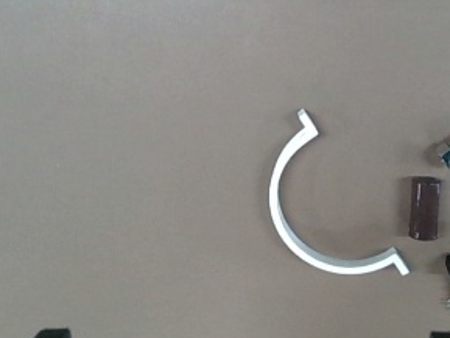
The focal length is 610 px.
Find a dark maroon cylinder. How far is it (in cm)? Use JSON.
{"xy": [424, 220], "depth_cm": 60.8}
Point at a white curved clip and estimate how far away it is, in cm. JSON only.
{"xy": [385, 259], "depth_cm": 61.9}
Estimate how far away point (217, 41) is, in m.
0.616
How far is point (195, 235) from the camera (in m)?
0.650
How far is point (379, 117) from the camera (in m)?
0.620
